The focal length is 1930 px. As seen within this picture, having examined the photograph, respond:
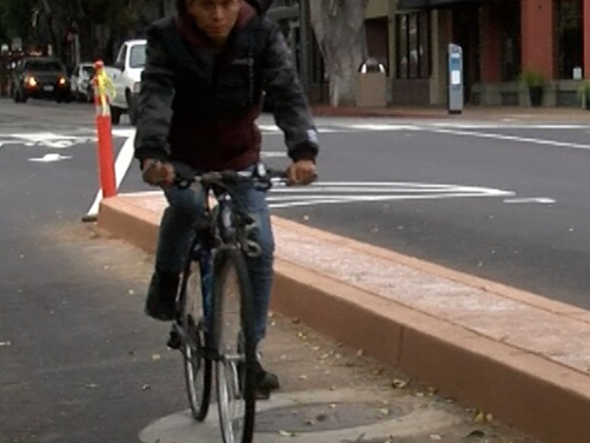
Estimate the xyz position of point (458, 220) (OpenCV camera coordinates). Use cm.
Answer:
(123, 0, 1443)

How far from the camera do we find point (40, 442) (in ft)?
24.7

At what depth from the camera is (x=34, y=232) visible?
601 inches

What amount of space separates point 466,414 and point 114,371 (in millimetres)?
2153

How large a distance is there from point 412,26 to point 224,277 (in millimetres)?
45297

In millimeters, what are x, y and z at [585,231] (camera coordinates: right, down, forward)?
(2036, 70, 13428)

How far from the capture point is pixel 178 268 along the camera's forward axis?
734cm

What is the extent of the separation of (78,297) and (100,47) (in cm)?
5624

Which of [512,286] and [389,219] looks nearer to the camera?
[512,286]

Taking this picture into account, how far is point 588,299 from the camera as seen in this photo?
33.6 ft

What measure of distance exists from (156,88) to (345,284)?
305 centimetres

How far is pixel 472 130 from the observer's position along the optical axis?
29627 millimetres

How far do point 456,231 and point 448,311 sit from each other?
5096mm

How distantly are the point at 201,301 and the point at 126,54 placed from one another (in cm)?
3180

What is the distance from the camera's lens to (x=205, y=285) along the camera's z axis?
276 inches

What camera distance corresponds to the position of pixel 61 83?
2490 inches

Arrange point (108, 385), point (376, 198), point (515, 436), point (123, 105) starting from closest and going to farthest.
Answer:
point (515, 436)
point (108, 385)
point (376, 198)
point (123, 105)

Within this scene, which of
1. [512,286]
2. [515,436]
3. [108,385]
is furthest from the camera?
[512,286]

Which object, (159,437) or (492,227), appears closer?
(159,437)

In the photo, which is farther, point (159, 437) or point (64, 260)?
point (64, 260)

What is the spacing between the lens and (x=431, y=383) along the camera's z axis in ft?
25.9

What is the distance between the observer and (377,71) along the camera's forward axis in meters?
44.4

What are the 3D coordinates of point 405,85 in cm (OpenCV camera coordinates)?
(293, -360, 5093)
